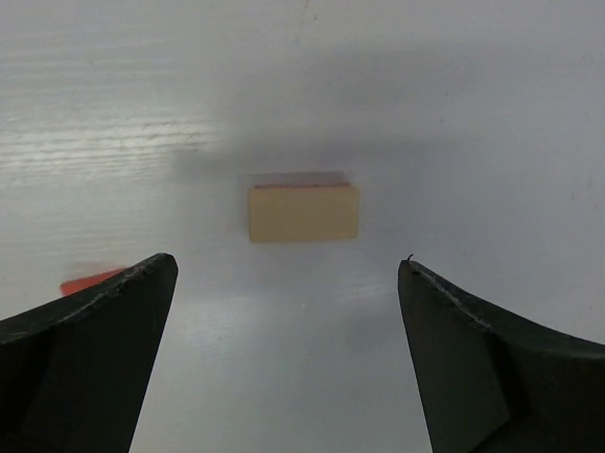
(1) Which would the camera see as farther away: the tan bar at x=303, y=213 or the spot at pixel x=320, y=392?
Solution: That would be the spot at pixel x=320, y=392.
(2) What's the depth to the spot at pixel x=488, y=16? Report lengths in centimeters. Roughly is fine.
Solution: About 23 cm.
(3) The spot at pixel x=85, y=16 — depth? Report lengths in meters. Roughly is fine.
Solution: Roughly 0.20 m from the viewpoint.
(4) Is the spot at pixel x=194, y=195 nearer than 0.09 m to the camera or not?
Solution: No.
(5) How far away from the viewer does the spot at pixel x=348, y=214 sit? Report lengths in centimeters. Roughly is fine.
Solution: 23 cm, roughly.
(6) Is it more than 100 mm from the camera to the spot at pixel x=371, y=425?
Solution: Yes.
